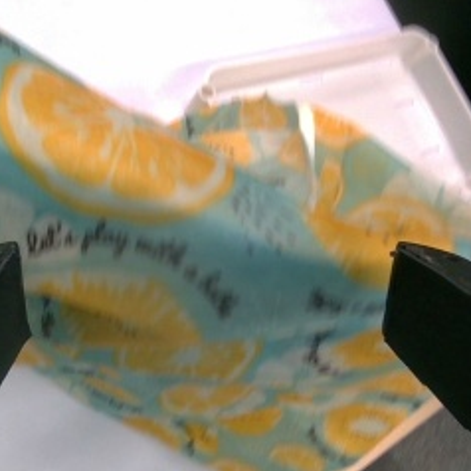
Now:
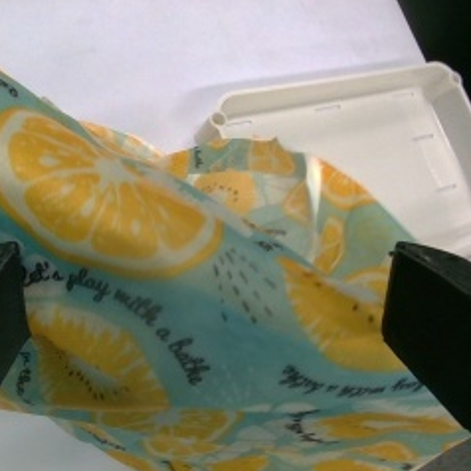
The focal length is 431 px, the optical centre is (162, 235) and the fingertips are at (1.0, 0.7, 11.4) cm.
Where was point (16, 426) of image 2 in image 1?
[30, 400]
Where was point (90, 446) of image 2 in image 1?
[105, 414]
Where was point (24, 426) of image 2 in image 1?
[38, 399]
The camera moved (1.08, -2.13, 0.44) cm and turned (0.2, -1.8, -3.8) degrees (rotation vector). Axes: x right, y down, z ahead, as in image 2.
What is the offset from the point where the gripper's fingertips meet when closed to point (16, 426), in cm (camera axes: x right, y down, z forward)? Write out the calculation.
Same point in image 1: (30, 400)
Lens distortion: small
Corrected for the turn = (30, 400) rotated by (-0.2, 1.8, 3.8) degrees = (34, 392)
Shift in y = 392 - 426 = -34 px
Pixels from centre = 392 - 235 = 157 px
Depth = (focal length * move down - pixels from centre * move ahead) / shift = (431 * (-2.13) - 157 * 0.44) / (-34) = (-918.03 - 69.08) / (-34) = -987.11 / (-34) = 29.0 cm
Right of the camera = (x - centre x) * depth / focal length = (16 - 162) * 29.0 / 431 = -9.8 cm
Down from the camera = (y - centre y) * depth / focal length = (426 - 235) * 29.0 / 431 = 12.9 cm
From the fingertips = (right, down, depth) - fingertips = (-9.8, 12.9, 29.0) - (1.0, 0.7, 11.4) = (-10.8, 12.2, 17.6) cm
Between the fingers? no
